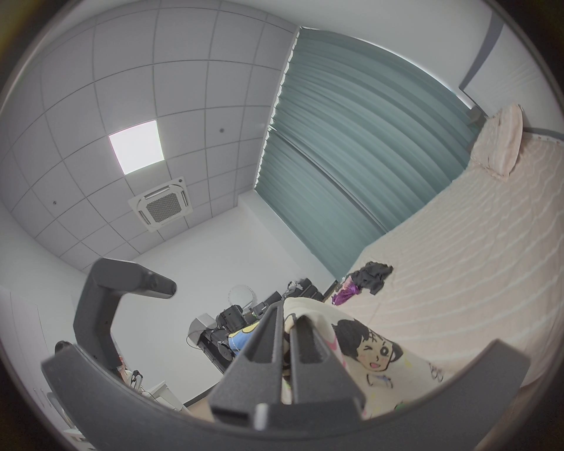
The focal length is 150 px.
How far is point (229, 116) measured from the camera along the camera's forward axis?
1.833 metres

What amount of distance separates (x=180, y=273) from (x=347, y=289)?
2.949 metres

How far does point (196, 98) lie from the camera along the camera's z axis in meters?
1.327

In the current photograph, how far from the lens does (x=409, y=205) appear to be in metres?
1.459

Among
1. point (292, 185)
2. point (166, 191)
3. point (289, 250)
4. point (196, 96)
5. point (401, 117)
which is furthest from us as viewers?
point (289, 250)

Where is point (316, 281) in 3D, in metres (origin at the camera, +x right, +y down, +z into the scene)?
(0.697, 1.116, 2.896)

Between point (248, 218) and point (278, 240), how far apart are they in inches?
40.55

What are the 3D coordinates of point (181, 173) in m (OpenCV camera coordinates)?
(-1.520, -0.801, 2.004)

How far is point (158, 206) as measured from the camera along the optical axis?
2.050 metres

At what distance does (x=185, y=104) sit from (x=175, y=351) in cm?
370.5

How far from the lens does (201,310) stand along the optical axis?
7.728 ft

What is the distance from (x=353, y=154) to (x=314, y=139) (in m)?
0.613

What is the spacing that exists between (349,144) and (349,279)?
1582 millimetres

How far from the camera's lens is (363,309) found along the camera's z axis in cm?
73.9

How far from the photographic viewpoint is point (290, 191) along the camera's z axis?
2.842 metres

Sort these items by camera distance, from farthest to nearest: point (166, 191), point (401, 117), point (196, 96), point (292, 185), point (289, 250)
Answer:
point (289, 250) > point (292, 185) > point (166, 191) > point (196, 96) > point (401, 117)

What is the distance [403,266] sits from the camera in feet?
2.463

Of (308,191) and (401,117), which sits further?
(308,191)

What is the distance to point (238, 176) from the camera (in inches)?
119.49

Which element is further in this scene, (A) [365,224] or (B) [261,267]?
(B) [261,267]

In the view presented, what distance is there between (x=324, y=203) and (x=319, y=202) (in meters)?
0.100

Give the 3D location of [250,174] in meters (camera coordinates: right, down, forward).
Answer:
(-0.675, -1.136, 3.227)

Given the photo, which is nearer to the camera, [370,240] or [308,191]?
[370,240]
